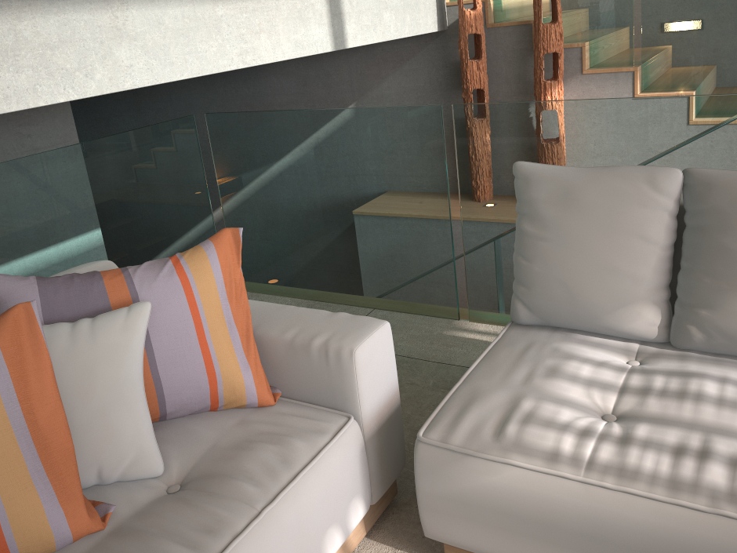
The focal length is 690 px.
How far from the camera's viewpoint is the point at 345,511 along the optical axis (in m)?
1.77

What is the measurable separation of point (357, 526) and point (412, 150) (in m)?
1.62

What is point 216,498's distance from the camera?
1549mm

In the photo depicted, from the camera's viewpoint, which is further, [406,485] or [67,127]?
[67,127]

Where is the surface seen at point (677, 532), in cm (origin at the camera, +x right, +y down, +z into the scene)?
(61, 50, 140)

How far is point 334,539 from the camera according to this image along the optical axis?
5.71 ft

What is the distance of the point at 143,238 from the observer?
10.9 ft

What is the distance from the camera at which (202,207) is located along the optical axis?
362cm

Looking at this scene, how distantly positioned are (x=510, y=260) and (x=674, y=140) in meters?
0.81

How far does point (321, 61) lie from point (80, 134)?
3223 millimetres

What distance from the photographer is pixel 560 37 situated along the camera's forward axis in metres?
4.26

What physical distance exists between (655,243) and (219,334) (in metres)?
1.20

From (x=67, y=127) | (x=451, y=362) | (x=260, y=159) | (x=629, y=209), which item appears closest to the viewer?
(x=629, y=209)

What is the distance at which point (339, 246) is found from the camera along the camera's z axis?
11.0 feet

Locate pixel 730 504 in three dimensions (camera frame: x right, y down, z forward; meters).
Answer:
(0.69, 0.44, 1.36)

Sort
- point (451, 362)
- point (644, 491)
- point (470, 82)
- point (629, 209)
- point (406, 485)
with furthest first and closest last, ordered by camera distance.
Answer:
point (470, 82) > point (451, 362) > point (406, 485) > point (629, 209) > point (644, 491)

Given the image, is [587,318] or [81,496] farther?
[587,318]

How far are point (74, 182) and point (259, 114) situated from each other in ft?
2.95

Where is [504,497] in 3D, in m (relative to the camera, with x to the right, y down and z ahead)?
(0.31, 0.49, 1.59)

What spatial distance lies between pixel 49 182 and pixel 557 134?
2066mm

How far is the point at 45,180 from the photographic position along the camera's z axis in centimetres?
284

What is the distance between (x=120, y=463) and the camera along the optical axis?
1624 mm

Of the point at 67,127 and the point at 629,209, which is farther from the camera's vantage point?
the point at 67,127
